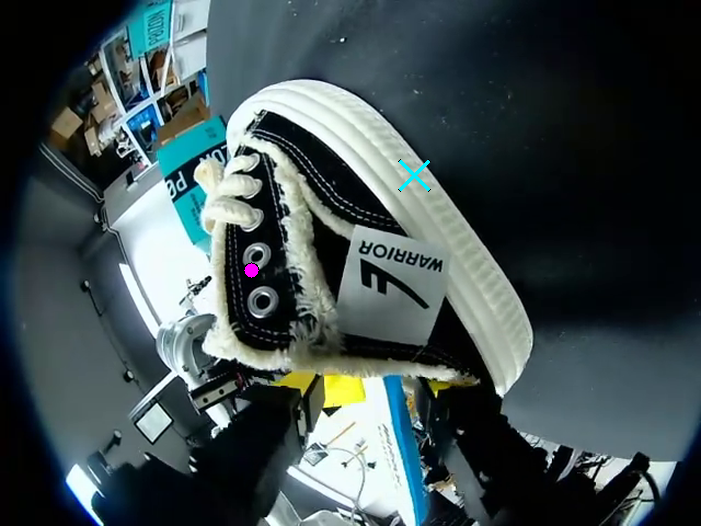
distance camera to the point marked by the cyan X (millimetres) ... 90
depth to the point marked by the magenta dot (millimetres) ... 83
